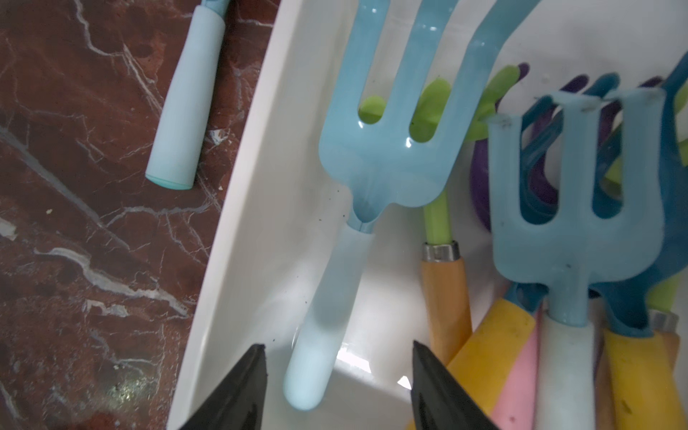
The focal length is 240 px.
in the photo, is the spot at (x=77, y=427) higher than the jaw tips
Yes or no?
No.
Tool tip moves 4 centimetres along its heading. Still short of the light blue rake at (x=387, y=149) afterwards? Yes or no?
yes
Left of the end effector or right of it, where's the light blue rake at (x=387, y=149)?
Easy: right.
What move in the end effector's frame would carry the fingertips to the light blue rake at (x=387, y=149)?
Go 2.4 centimetres right, 6.3 centimetres up and 5.6 centimetres forward.
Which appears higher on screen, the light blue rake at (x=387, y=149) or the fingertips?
The light blue rake at (x=387, y=149) is higher in the shot.
